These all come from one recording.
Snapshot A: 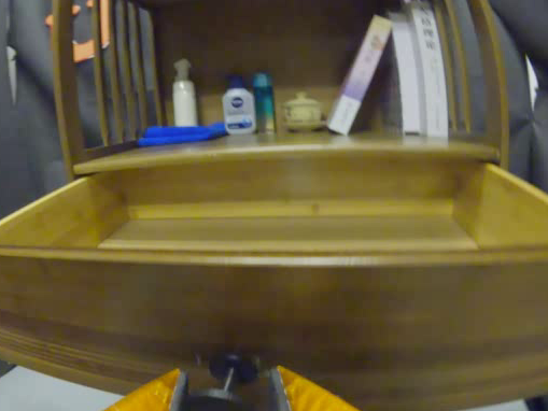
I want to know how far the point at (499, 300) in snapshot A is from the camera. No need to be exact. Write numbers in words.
Fourteen centimetres

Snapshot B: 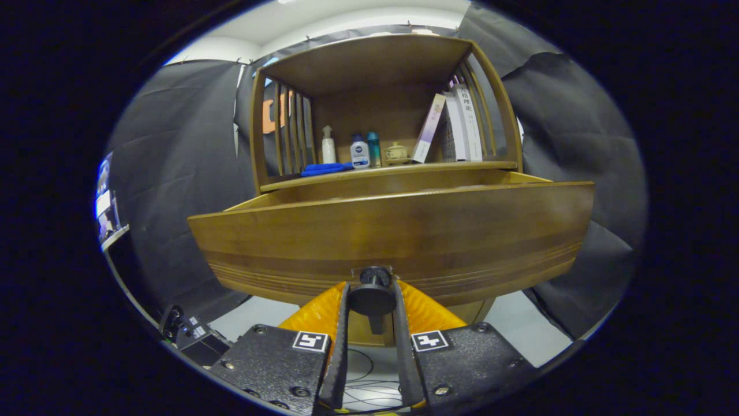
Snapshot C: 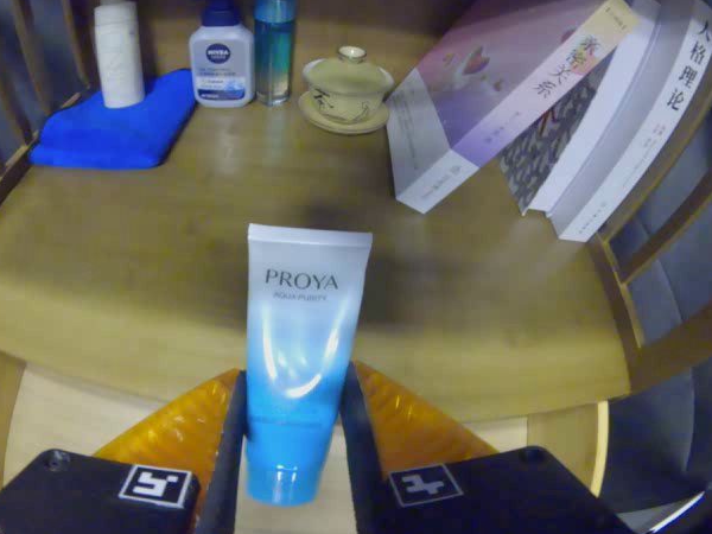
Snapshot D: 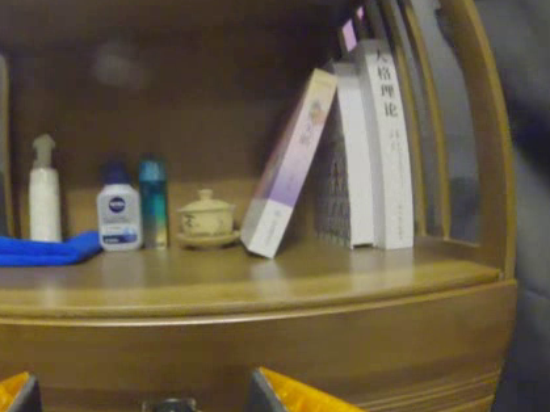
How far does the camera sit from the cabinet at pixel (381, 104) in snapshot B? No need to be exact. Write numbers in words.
Fifty-seven centimetres

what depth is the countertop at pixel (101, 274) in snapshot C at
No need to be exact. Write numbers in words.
Twenty-two centimetres

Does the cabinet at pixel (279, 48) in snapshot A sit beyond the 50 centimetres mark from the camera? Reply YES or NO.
YES

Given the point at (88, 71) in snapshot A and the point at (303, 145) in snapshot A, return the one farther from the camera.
The point at (88, 71) in snapshot A

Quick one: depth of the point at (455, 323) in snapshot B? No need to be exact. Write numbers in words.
Eight centimetres

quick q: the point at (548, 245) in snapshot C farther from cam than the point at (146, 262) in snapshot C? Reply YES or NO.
YES

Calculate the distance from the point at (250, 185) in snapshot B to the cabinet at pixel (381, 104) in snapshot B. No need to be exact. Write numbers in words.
Ninety-five centimetres

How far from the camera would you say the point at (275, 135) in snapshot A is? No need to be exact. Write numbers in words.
Sixty-four centimetres

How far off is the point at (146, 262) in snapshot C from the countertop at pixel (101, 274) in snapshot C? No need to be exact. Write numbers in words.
Three centimetres

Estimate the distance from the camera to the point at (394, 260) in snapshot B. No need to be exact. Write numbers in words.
Sixteen centimetres

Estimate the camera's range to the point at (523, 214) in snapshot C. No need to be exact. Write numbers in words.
Thirty-two centimetres

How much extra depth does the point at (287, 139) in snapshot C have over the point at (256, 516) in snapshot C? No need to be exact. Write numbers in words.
Eight centimetres

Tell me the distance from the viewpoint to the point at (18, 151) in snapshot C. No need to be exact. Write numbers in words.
Twenty-four centimetres

